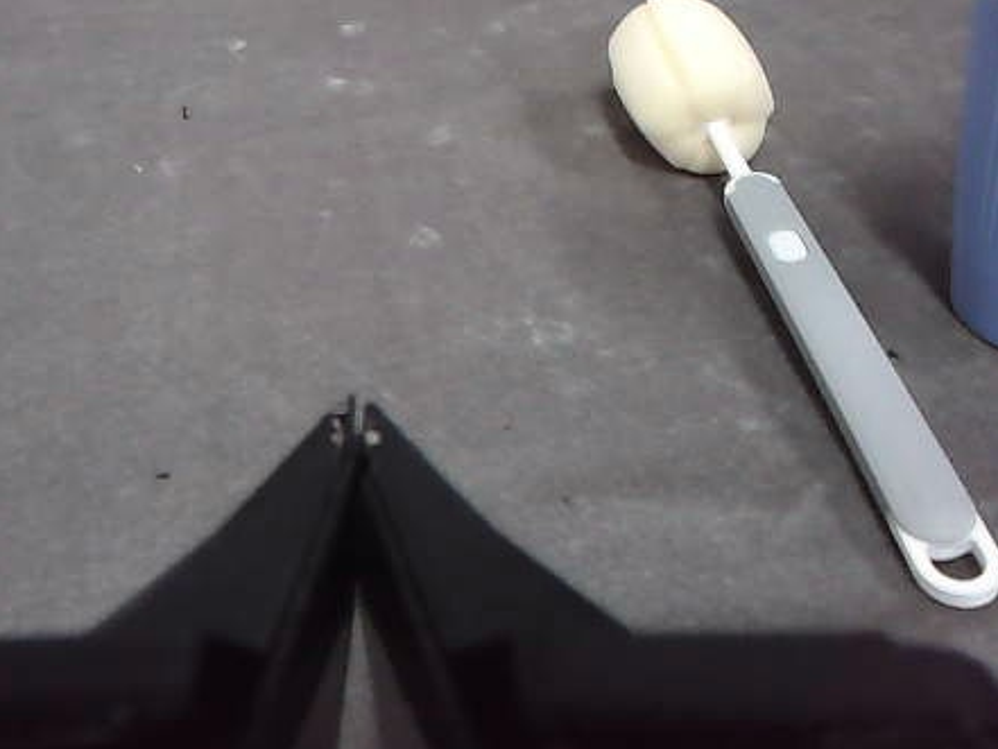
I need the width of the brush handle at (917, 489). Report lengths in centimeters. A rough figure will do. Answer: about 2 cm
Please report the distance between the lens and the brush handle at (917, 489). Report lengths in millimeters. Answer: about 248 mm
